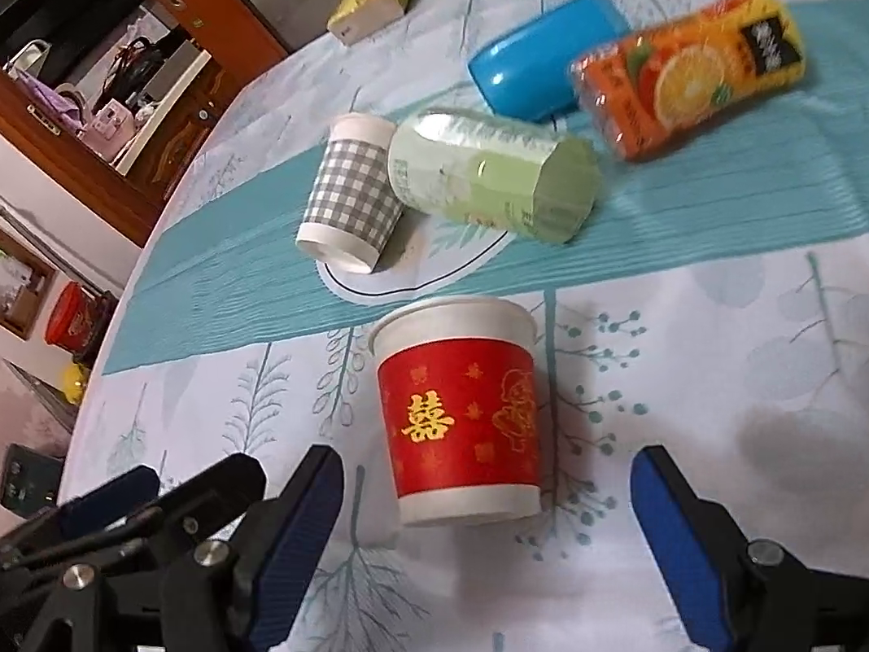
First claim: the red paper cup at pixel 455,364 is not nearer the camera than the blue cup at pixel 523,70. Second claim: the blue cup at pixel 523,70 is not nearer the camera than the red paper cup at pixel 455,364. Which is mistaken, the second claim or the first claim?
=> the first claim
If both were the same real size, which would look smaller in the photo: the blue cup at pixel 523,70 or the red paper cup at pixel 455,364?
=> the blue cup
